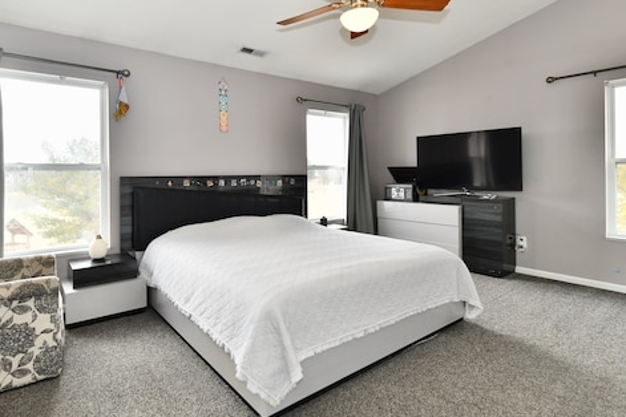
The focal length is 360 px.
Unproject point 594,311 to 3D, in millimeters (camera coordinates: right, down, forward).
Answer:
(2399, 869, 3502)

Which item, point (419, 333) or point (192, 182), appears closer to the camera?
point (419, 333)

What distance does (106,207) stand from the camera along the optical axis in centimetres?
333

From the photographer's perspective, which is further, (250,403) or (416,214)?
(416,214)

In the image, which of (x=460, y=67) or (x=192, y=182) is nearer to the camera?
(x=192, y=182)

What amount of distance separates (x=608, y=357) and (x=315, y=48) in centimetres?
368

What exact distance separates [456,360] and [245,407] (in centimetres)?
141

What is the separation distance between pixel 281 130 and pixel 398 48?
1.76m

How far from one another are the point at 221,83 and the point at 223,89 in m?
0.08

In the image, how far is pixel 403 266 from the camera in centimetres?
256

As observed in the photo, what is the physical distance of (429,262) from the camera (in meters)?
2.73

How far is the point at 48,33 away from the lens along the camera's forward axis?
9.42ft

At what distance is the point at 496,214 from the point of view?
14.6 feet

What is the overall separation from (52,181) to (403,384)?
10.6 ft

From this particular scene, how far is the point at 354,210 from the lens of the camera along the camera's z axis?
17.4 ft

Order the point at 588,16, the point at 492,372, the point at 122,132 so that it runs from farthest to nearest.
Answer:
the point at 588,16 → the point at 122,132 → the point at 492,372

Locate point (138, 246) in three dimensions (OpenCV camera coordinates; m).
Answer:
(-1.71, 0.36, 3.41)

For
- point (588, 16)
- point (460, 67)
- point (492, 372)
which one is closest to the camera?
point (492, 372)

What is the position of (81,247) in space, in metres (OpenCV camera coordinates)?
(-2.18, 0.37, 3.23)

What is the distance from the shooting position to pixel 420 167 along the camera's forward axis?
5228mm

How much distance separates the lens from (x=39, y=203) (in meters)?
2.99

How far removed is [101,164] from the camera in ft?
10.8

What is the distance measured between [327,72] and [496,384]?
3.83 metres
